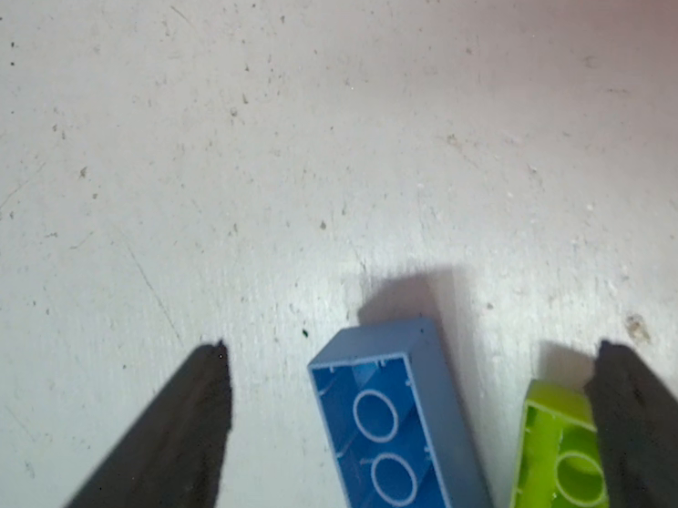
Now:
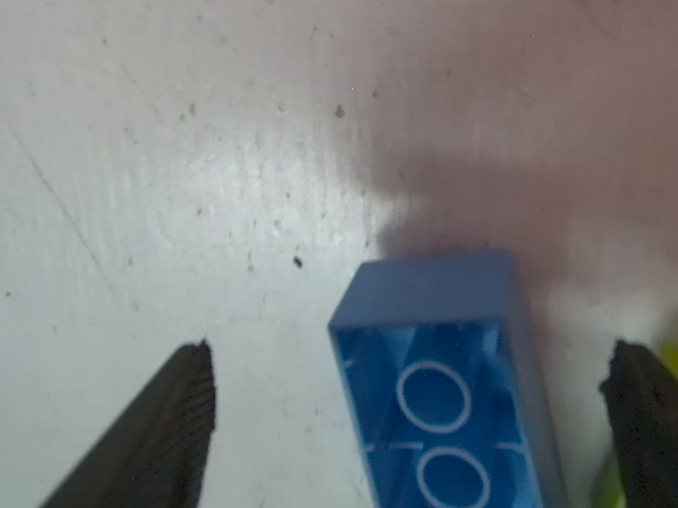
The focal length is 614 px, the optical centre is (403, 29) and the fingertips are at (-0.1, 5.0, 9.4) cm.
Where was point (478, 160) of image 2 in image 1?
[410, 254]
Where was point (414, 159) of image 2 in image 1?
[370, 256]
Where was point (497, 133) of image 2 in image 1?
[418, 235]
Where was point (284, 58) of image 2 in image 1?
[288, 191]
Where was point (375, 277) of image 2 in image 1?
[345, 336]
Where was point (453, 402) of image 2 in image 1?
[387, 419]
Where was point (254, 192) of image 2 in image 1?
[275, 283]
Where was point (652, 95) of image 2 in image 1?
[507, 204]
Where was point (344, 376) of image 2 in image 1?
[319, 401]
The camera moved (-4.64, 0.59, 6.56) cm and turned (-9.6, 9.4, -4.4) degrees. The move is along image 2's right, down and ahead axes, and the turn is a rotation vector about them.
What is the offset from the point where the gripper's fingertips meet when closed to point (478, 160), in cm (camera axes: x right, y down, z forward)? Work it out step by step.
Match in image 1: (410, 254)
Lens distortion: small
Without the rotation = (410, 254) rotated by (9.6, -9.4, 4.4) degrees = (297, 141)
Parallax in x = 297 - 478 = -181 px
Pixels from centre = 297 - 403 = -106 px
Depth = (focal length * move right - pixels from centre * move ahead) / parallax = (614 * (-4.64) - (-106) * 6.56) / (-181) = (-2848.96 - (-695.36)) / (-181) = -2153.6 / (-181) = 11.9 cm
Right of the camera = (x - centre x) * depth / focal length = (478 - 403) * 11.9 / 614 = 1.5 cm
Down from the camera = (y - centre y) * depth / focal length = (160 - 29) * 11.9 / 614 = 2.5 cm
Offset = (right, down, depth) - fingertips = (1.5, 2.5, 11.9) - (-0.1, 5.0, 9.4) = (1.6, -2.5, 2.5) cm
Between the fingers? no
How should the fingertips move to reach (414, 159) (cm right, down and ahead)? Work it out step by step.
Match in image 1: (370, 256)
Lens distortion: small
Without the rotation = (370, 256) rotated by (9.6, -9.4, 4.4) degrees = (258, 142)
Parallax in x = 258 - 414 = -156 px
Pixels from centre = 258 - 403 = -145 px
Depth = (focal length * move right - pixels from centre * move ahead) / parallax = (614 * (-4.64) - (-145) * 6.56) / (-156) = (-2848.96 - (-951.2)) / (-156) = -1897.76 / (-156) = 12.2 cm
Right of the camera ≈ 0.2 cm
Down from the camera ≈ 2.4 cm
Offset = (right, down, depth) - fingertips = (0.2, 2.4, 12.2) - (-0.1, 5.0, 9.4) = (0.3, -2.6, 2.8) cm
Between the fingers? no
